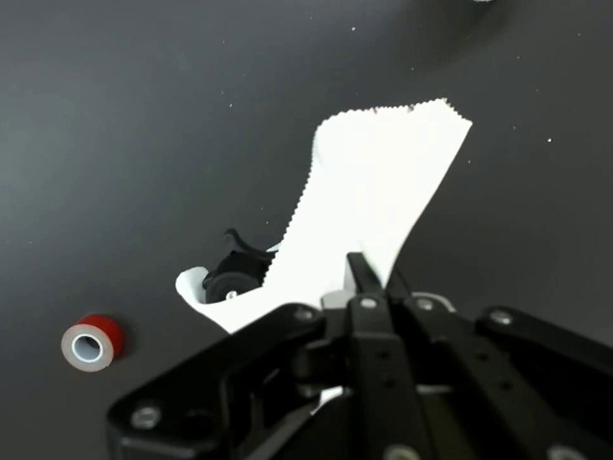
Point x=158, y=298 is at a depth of 46 cm.
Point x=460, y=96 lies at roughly 41 cm from the camera.
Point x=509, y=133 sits 42 cm from the camera.
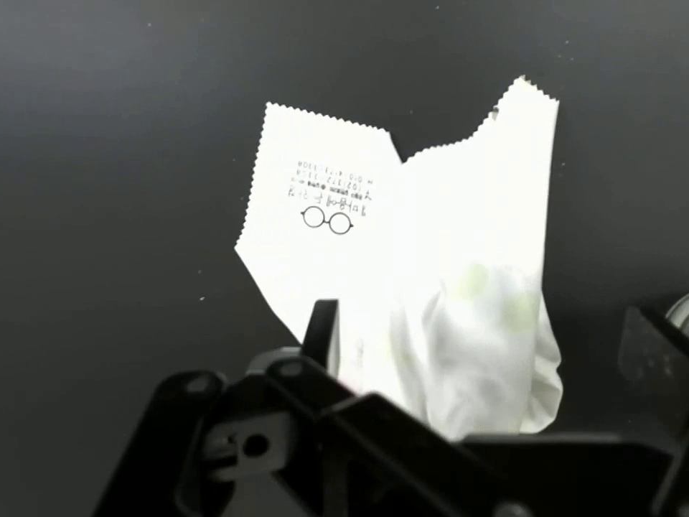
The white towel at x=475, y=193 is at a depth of 23 cm.
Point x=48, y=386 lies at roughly 28 cm from the camera.
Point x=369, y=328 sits 24 cm from the camera.
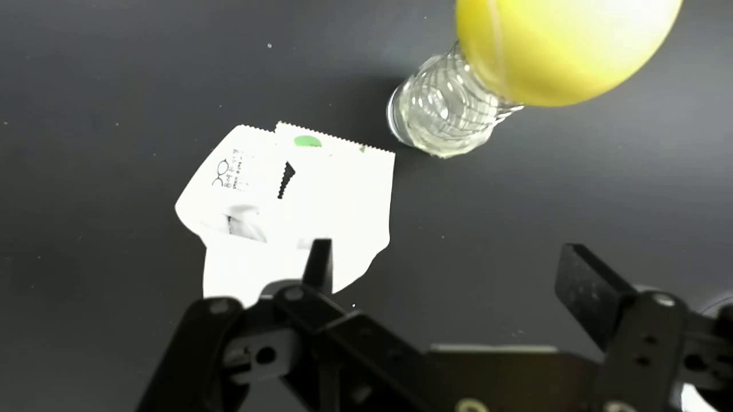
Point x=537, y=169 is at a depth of 32 cm.
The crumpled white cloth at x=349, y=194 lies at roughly 30 cm from the camera.
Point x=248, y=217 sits 29 cm from the camera.
